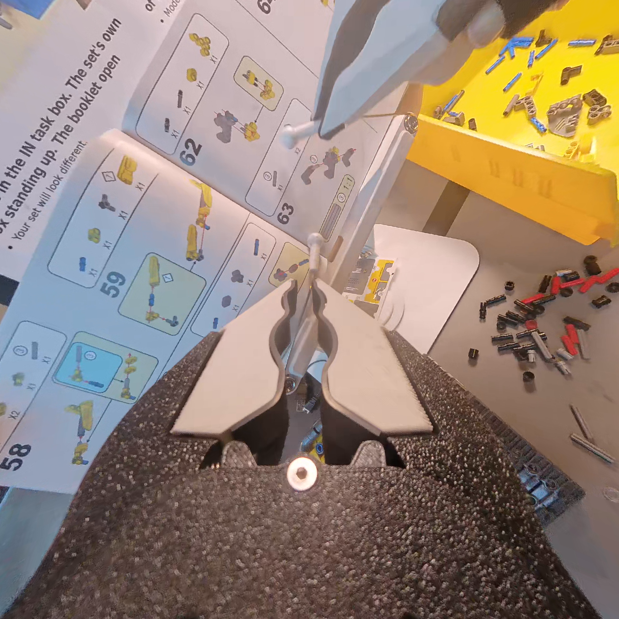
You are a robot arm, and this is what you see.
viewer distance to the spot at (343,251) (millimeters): 166
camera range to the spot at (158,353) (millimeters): 137
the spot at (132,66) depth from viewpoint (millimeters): 130
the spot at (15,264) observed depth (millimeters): 120
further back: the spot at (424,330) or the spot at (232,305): spot at (424,330)
